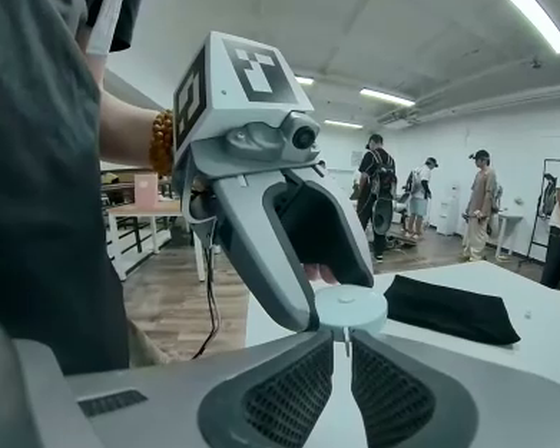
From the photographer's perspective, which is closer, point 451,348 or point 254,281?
point 254,281

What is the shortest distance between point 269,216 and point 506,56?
4.865 m

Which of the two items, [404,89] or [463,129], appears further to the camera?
[404,89]

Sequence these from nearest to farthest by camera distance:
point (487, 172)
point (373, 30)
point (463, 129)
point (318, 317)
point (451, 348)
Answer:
point (318, 317) < point (451, 348) < point (487, 172) < point (373, 30) < point (463, 129)

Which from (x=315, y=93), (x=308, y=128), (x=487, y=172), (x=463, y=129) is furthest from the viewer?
(x=315, y=93)

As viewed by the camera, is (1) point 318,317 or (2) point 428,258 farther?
(2) point 428,258

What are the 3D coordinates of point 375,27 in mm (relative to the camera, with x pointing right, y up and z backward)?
(1307, 3209, -2544)

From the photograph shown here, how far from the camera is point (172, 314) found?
1.793m

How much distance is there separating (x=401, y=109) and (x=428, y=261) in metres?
4.299

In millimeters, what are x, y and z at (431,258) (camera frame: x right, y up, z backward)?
(2185, -518, -2618)

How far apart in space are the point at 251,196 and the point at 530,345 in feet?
1.989

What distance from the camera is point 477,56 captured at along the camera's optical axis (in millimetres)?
2177

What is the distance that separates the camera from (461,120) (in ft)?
10.809

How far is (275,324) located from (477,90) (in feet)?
16.202

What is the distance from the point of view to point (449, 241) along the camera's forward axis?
3.345m

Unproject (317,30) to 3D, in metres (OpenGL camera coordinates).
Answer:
(0.416, 3.289, -2.960)

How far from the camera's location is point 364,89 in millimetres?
3515

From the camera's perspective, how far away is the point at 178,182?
15.2 cm

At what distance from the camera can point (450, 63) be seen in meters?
2.695

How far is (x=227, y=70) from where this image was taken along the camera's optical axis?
0.116 meters

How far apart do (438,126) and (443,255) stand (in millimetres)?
3437

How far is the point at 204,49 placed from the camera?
0.387 feet

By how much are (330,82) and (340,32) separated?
153.5 cm
